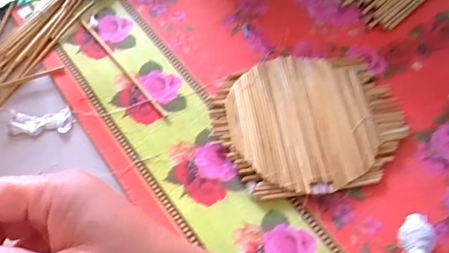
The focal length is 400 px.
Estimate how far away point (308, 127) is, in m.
0.851
